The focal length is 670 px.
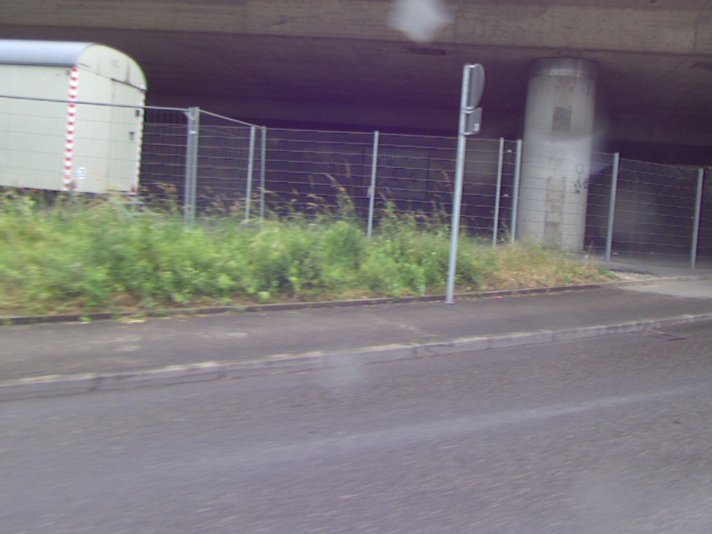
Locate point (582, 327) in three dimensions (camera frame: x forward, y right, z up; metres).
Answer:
(8.20, 2.76, -0.70)

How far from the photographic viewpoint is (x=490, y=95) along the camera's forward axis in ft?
73.1

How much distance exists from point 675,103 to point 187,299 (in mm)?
18579

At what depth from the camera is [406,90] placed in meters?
22.8

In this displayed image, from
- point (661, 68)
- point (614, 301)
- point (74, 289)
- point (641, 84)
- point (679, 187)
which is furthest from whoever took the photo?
point (679, 187)

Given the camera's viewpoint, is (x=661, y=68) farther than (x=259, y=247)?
Yes

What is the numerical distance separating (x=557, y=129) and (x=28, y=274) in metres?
11.8

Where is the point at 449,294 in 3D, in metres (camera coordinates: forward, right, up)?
(9.49, 1.32, -0.36)

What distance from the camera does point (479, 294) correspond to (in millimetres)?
9783

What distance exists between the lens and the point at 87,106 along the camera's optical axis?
11.0 meters

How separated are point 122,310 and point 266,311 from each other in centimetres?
165

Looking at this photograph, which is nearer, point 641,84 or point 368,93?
point 641,84

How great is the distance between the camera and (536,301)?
932 cm

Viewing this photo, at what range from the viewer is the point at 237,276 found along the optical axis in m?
8.22

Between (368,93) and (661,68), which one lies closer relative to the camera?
(661,68)

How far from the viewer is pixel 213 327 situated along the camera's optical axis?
273 inches

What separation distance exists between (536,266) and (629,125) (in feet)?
66.0

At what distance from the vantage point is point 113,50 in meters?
11.6

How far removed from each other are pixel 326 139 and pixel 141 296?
31.7 m

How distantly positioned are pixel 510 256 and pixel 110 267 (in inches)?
249

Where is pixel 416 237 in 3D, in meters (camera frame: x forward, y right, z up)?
(10.17, 0.92, 0.44)

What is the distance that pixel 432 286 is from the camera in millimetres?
9504

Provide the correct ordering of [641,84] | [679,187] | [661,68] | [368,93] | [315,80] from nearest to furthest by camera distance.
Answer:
1. [661,68]
2. [641,84]
3. [315,80]
4. [368,93]
5. [679,187]
